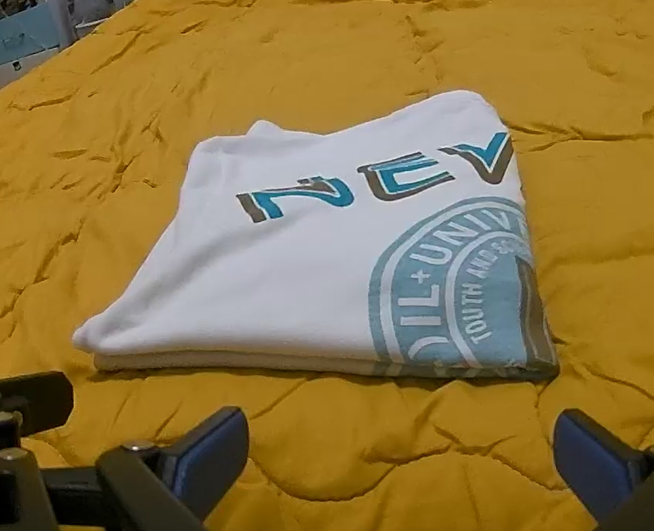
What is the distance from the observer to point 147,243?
438 mm

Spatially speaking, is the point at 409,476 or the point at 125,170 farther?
the point at 125,170

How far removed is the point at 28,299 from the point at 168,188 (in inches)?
7.09

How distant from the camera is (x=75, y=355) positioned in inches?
12.88

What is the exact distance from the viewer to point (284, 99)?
668mm

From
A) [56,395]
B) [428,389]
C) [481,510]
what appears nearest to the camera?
[56,395]

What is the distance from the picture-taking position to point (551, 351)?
0.267m

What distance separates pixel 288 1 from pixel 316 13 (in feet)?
0.628

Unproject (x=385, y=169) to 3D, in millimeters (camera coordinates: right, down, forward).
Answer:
(41, -69, 409)

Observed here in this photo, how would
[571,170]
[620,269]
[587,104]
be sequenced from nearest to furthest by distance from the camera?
[620,269] < [571,170] < [587,104]

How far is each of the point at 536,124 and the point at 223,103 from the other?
0.380 m

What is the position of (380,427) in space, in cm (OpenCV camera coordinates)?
(2.3, 7.1, 24.7)

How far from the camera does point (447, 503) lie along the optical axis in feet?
0.695

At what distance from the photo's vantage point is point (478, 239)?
1.022ft

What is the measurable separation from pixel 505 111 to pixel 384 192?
0.229 m

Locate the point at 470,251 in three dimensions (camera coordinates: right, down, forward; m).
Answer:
(0.076, -0.008, 0.303)

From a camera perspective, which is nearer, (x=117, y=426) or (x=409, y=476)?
(x=409, y=476)

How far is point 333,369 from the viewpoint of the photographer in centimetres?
28.3

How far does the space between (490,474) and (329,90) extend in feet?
1.795

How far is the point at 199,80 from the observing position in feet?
2.590

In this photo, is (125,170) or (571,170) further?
(125,170)

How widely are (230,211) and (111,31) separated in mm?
972

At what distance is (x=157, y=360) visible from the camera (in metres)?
0.303
